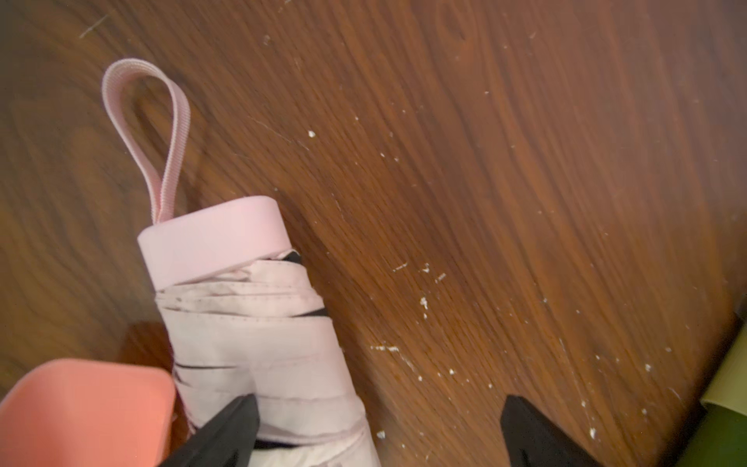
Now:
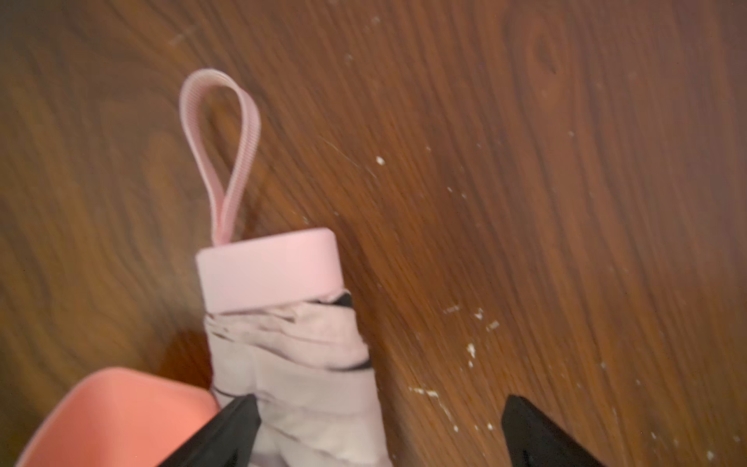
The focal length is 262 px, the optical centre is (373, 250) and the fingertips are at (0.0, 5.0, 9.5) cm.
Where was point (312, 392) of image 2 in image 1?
[275, 342]
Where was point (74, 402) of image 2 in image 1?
[17, 399]
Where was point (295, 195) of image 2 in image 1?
[232, 176]
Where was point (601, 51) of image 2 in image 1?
[502, 15]
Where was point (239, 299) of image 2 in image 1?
[189, 268]
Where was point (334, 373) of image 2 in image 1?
[295, 318]
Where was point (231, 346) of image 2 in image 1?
[187, 317]
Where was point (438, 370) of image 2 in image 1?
[395, 325]
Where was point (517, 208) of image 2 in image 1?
[447, 165]
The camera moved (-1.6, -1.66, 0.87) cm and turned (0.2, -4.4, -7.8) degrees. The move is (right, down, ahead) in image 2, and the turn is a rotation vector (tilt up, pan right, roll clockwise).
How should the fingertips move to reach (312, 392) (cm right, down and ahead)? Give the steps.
Same point in image 1: (275, 342)
Lens distortion: small
Corrected for the turn = (275, 342) rotated by (-0.2, 4.4, 7.8) degrees = (286, 328)
Parallax in y = 328 - 392 = -64 px
Pixels from centre = 328 - 250 = 78 px
Depth = (focal length × move down - pixels from centre × move ahead) / parallax = (262 × (-1.66) - 78 × 0.87) / (-64) = (-434.92 - 67.86) / (-64) = -502.78 / (-64) = 7.9 cm
Right of the camera ≈ -1.8 cm
Down from the camera ≈ 4.0 cm
From the fingertips = (right, down, depth) - fingertips = (-1.8, 4.0, 7.9) - (0.0, 5.0, 9.5) = (-1.8, -1.0, -1.6) cm
Would the fingertips close on that exact spot? maybe
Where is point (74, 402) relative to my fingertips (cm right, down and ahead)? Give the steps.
Same point in image 1: (17, 399)
Lens distortion: small
Corrected for the turn = (17, 399) rotated by (-0.2, 4.4, 7.8) degrees = (54, 342)
Parallax in y = 342 - 402 = -60 px
Pixels from centre = 342 - 250 = 92 px
Depth = (focal length × move down - pixels from centre × move ahead) / parallax = (262 × (-1.66) - 92 × 0.87) / (-60) = (-434.92 - 80.04) / (-60) = -514.96 / (-60) = 8.6 cm
Right of the camera ≈ -9.9 cm
Down from the camera ≈ 4.6 cm
From the fingertips = (right, down, depth) - fingertips = (-9.9, 4.6, 8.6) - (0.0, 5.0, 9.5) = (-9.9, -0.4, -0.9) cm
Would the fingertips close on that exact spot? no
